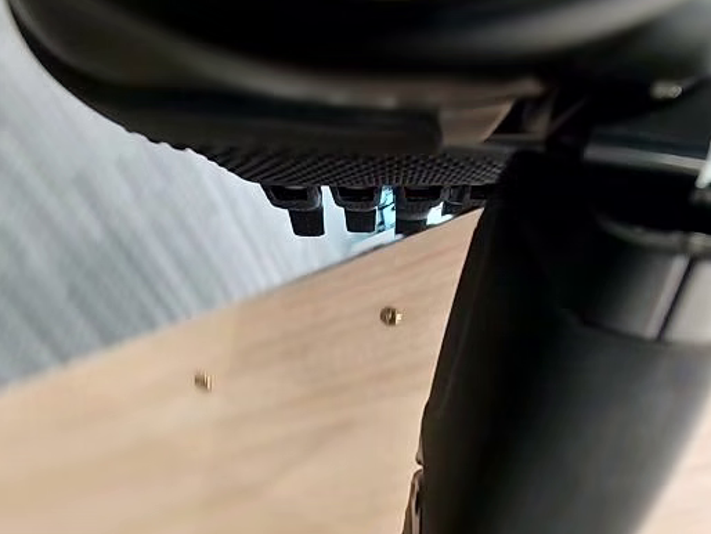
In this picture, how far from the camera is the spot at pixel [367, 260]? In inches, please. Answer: about 8.1 inches
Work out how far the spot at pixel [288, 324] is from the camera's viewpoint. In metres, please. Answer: about 0.214 metres
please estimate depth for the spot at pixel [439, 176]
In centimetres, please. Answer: about 7.5 centimetres
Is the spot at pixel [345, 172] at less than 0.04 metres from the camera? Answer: no
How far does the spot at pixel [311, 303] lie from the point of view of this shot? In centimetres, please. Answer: about 21.1 centimetres
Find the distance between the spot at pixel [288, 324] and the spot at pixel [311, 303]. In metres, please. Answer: about 0.017 metres
